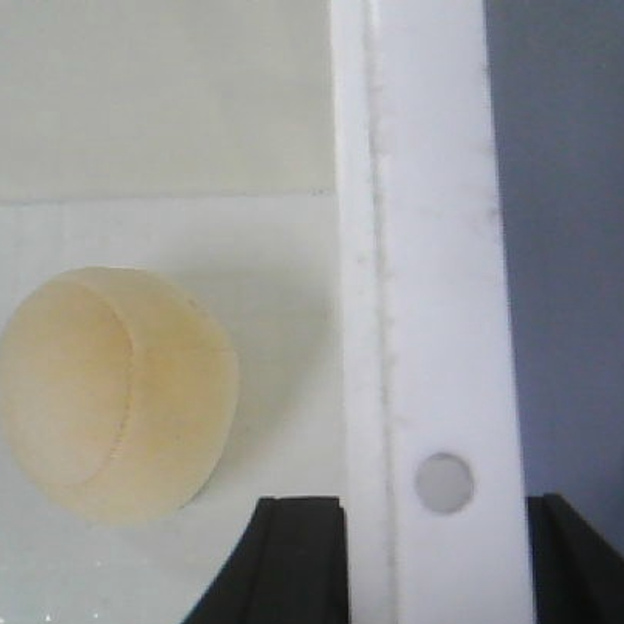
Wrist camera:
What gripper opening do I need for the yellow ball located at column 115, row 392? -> about 8.8cm
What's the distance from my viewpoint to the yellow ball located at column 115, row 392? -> about 25.4cm
